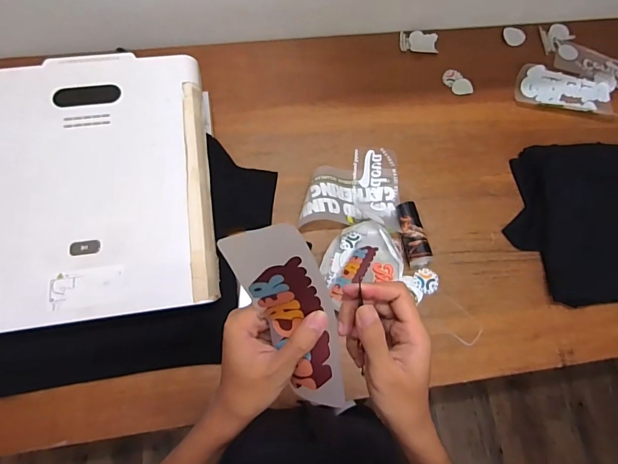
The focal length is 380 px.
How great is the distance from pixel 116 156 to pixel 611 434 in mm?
1991

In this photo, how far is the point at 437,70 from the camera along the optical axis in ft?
3.353

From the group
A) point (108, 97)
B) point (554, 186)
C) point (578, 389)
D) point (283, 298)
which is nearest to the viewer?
point (283, 298)

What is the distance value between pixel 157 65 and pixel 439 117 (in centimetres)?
67.3

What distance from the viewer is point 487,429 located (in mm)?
1493

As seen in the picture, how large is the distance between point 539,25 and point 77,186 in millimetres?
1238

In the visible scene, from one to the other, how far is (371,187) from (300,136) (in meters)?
0.216

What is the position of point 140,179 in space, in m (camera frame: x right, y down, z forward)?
(-0.298, -0.094, 0.678)

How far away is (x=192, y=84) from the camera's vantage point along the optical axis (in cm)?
75.6

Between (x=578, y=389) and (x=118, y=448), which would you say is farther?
(x=578, y=389)

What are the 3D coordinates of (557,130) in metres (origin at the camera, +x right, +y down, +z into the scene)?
(0.630, -0.256, 0.969)

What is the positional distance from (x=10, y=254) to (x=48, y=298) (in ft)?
0.328

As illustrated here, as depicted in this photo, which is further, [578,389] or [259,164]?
[578,389]

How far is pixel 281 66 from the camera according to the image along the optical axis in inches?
40.17

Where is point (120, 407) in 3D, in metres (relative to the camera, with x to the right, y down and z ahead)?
(-0.350, 0.326, 0.710)

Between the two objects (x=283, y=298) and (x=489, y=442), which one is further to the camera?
(x=489, y=442)

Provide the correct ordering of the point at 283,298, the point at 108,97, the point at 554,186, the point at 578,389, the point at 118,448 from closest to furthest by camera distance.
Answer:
the point at 283,298 < the point at 108,97 < the point at 554,186 < the point at 118,448 < the point at 578,389

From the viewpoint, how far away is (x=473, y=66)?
1.022 m

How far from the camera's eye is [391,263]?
803 millimetres

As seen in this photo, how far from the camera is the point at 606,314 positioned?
84.1cm

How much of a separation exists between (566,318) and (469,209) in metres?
0.310

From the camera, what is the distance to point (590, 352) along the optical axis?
82.6cm

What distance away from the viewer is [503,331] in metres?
0.819
